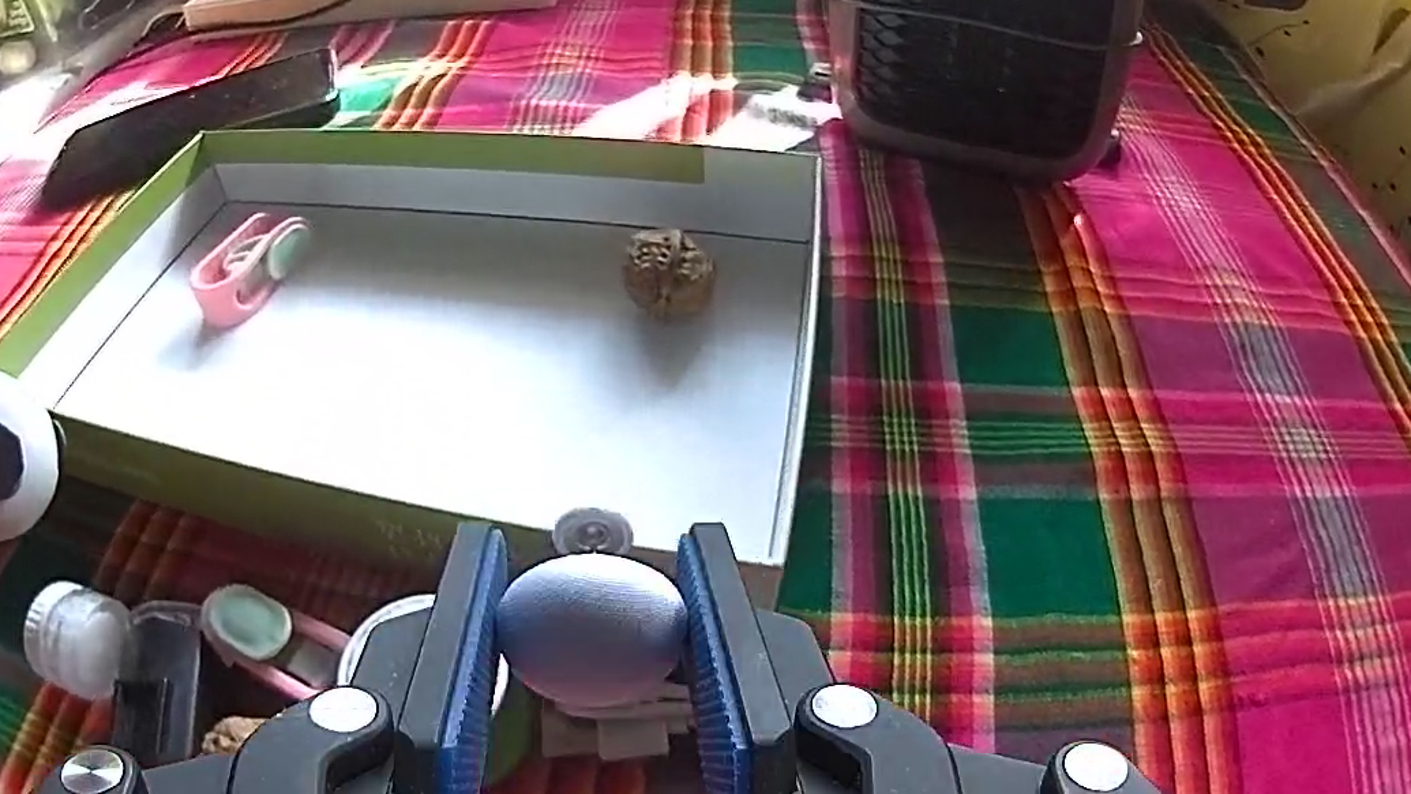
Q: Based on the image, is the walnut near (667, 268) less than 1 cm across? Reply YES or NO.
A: NO.
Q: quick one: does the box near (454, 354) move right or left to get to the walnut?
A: Right.
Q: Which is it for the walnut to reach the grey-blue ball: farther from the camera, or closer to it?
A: Closer.
